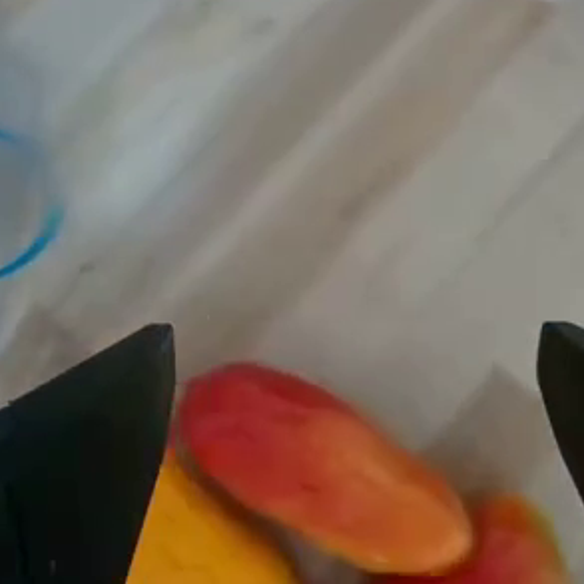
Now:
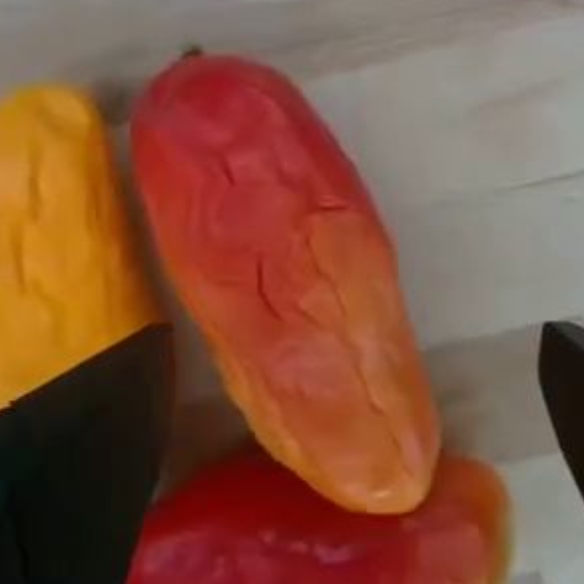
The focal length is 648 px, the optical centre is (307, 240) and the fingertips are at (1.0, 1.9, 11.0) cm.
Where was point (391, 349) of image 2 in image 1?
[392, 465]
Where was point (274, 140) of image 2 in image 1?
[260, 401]
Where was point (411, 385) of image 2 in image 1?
[419, 477]
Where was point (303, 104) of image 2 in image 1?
[265, 371]
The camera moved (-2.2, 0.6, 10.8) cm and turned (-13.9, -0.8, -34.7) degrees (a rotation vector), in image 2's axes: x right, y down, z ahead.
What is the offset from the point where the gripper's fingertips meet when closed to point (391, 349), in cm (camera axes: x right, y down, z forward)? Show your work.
Match in image 1: (392, 465)
Lens distortion: small
With the camera's turn undone = (392, 465) rotated by (13.9, 0.8, 34.7) degrees = (305, 319)
Disparity in x = 305 - 391 = -86 px
Pixels from centre = 305 - 307 = -2 px
Depth = (focal length * move right - pixels from centre * move ahead) / disparity = (648 * (-2.2) - (-2) * 10.8) / (-86) = (-1425.6 - (-21.6)) / (-86) = -1404 / (-86) = 16.3 cm
Right of the camera = (x - centre x) * depth / focal length = (391 - 307) * 16.3 / 648 = 2.1 cm
Down from the camera = (y - centre y) * depth / focal length = (349 - 240) * 16.3 / 648 = 2.7 cm
From the fingertips = (right, down, depth) - fingertips = (2.1, 2.7, 16.3) - (1.0, 1.9, 11.0) = (1.1, 0.8, 5.3) cm
If I closed now, would that point be between the fingertips? no
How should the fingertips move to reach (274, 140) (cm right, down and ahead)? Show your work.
Match in image 1: (260, 401)
Lens distortion: small
With the camera's turn undone = (260, 401) rotated by (13.9, 0.8, 34.7) degrees = (234, 199)
Disparity in y = 199 - 140 = 59 px
Pixels from centre = 199 - 240 = -41 px
Depth = (focal length * move down - pixels from centre * move ahead) / disparity = (648 * 0.6 - (-41) * 10.8) / 59 = (388.8 - (-442.8)) / 59 = 831.6 / 59 = 14.1 cm
Right of the camera = (x - centre x) * depth / focal length = (274 - 307) * 14.1 / 648 = -0.7 cm
Down from the camera = (y - centre y) * depth / focal length = (140 - 240) * 14.1 / 648 = -2.2 cm
From the fingertips = (right, down, depth) - fingertips = (-0.7, -2.2, 14.1) - (1.0, 1.9, 11.0) = (-1.7, -4.1, 3.1) cm
If I closed now, would that point be between the fingertips? no
